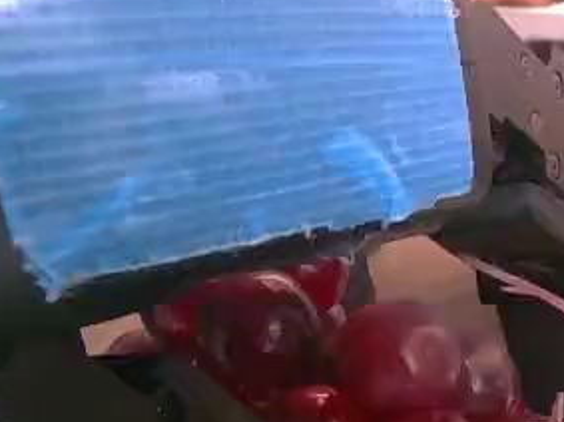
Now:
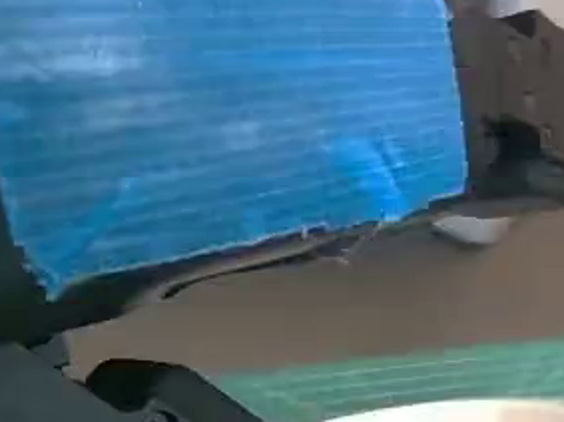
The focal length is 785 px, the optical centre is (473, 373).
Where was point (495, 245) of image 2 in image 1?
out of view
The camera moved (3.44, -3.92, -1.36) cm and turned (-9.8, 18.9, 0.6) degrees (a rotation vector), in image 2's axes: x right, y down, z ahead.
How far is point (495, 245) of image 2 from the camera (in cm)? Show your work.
Same point in image 1: out of view, so can't triangulate
Depth ≈ 196.4 cm
